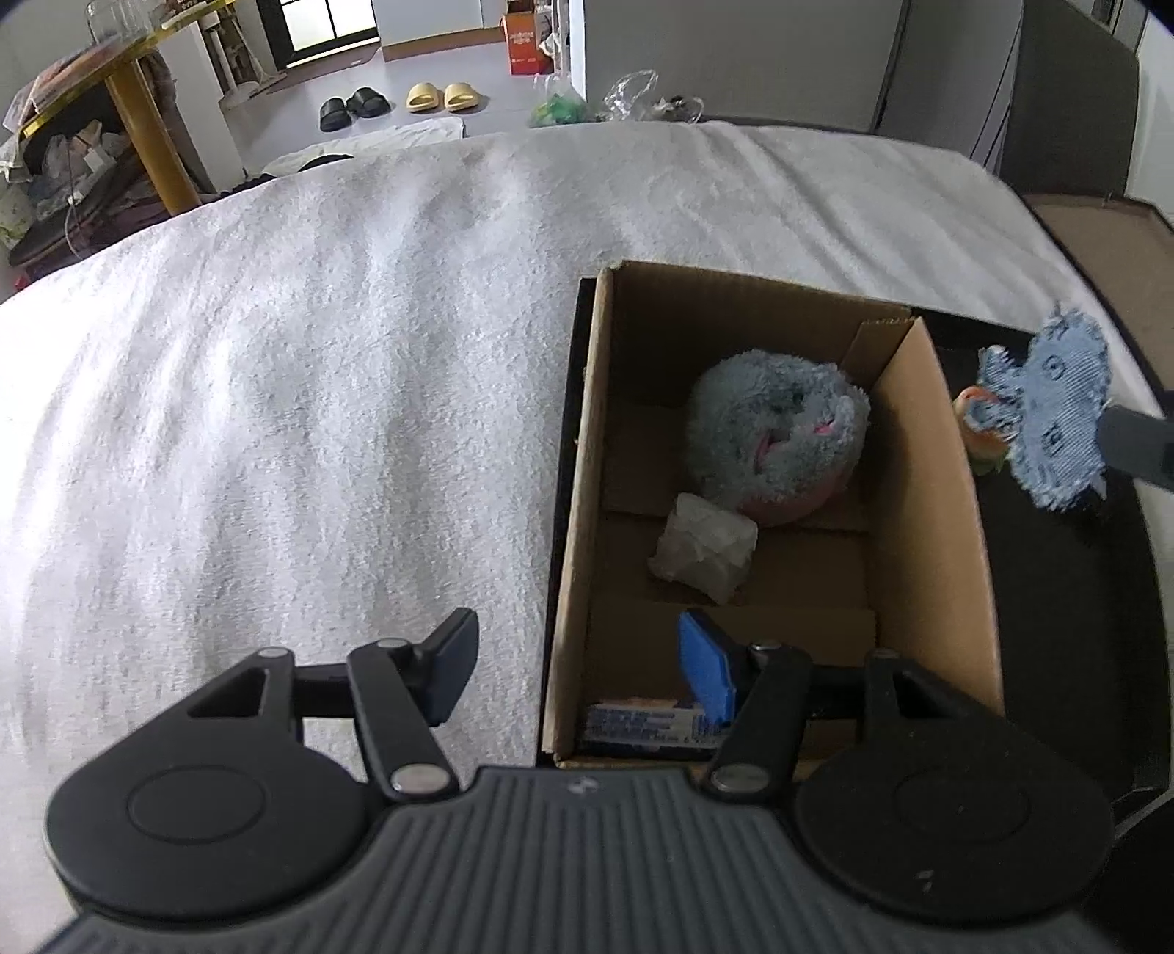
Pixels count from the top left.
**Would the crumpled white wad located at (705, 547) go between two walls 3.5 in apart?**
yep

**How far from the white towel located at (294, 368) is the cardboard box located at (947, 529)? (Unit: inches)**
Just about 14.4 in.

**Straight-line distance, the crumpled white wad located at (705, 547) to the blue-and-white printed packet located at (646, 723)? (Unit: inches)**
Around 2.9 in.

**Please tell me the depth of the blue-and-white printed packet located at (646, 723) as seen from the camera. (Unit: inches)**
The blue-and-white printed packet located at (646, 723) sits about 6.2 in away.

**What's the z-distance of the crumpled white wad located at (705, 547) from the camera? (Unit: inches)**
It's roughly 7.9 in from the lens.

